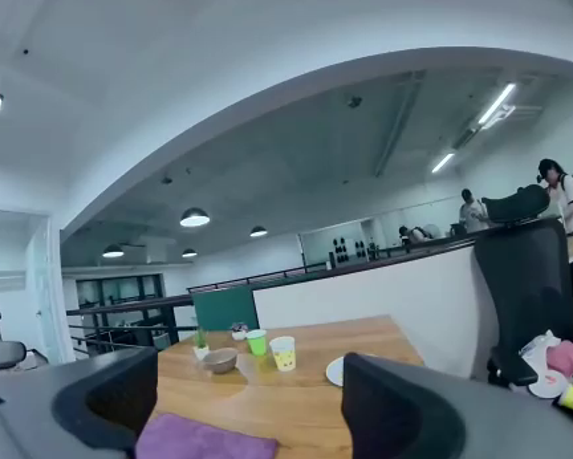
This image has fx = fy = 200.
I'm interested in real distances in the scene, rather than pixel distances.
Next, the distance between the spot at (155, 283) and the spot at (382, 93). Roughly is fine. -> 688 cm.
which one closer to camera, the spot at (427, 305) or the spot at (382, 93)? -> The spot at (427, 305).
What's the depth to the spot at (169, 304)? Roughly is fine. -> 119 cm.
Which of the spot at (155, 283) or the spot at (149, 352) is the shorter distance from the camera? -> The spot at (149, 352).
the spot at (138, 421) or the spot at (243, 88) nearer to camera -> The spot at (138, 421).
